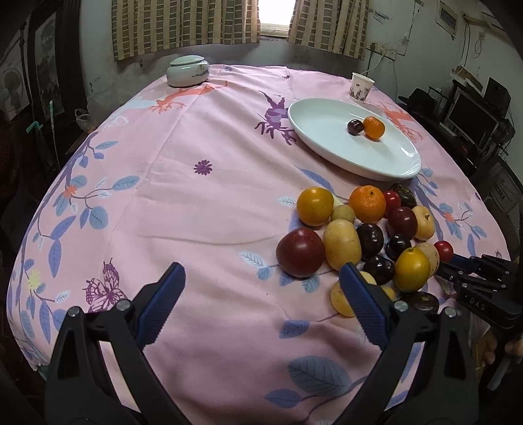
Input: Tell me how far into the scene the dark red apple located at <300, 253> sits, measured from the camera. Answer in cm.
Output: 15.0 cm
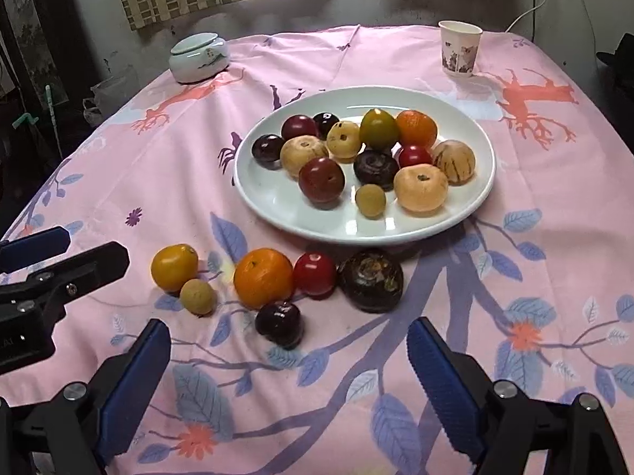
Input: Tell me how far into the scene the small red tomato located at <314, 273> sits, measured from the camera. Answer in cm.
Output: 22.7 cm
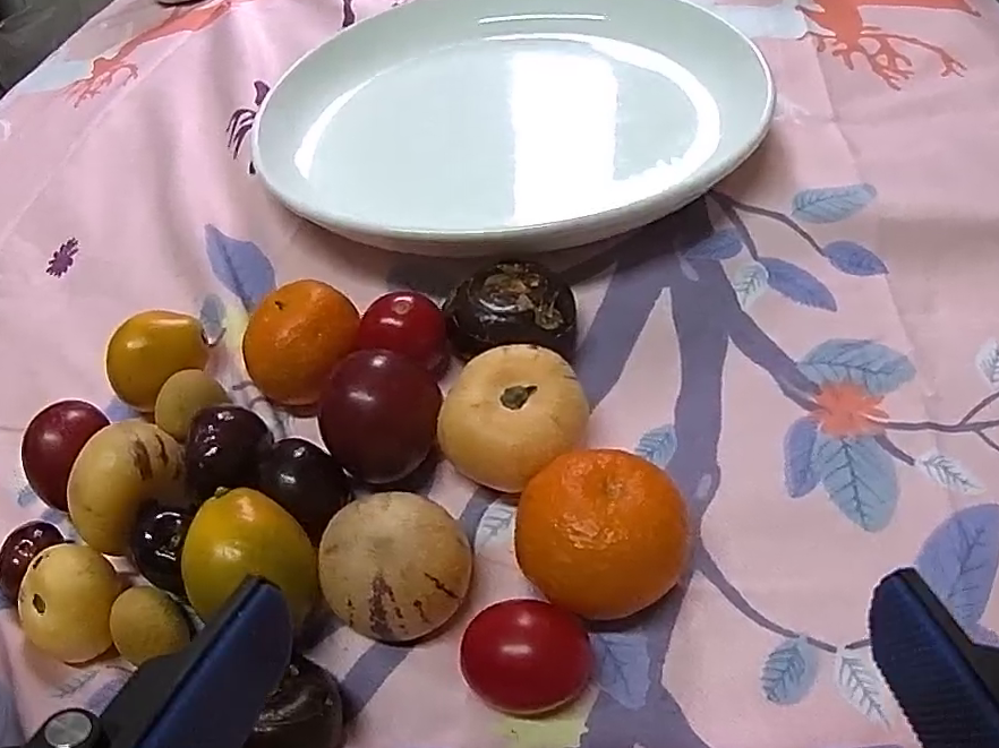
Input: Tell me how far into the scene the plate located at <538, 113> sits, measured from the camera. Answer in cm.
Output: 33.6 cm
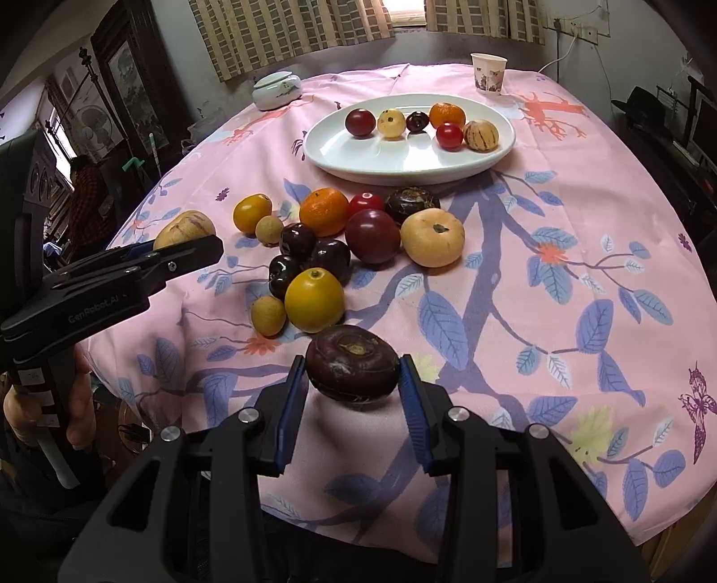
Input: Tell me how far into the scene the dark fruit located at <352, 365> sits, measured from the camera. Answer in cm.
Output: 10.6 cm
